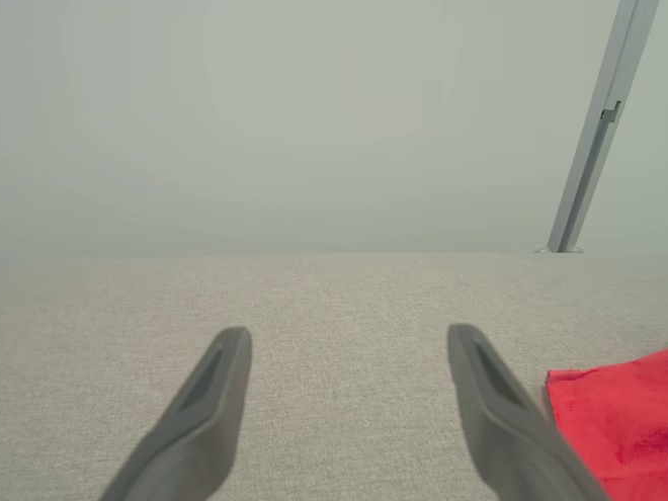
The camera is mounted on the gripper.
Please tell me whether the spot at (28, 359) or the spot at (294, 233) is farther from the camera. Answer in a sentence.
The spot at (294, 233) is the more distant one.
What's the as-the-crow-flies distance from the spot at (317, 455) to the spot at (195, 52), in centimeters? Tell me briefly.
60.9 cm or so.
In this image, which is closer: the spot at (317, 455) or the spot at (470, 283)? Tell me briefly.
Should be the spot at (317, 455).
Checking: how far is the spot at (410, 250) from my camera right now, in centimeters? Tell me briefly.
Around 88.4 cm.
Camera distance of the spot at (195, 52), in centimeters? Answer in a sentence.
Its depth is about 70.5 cm.
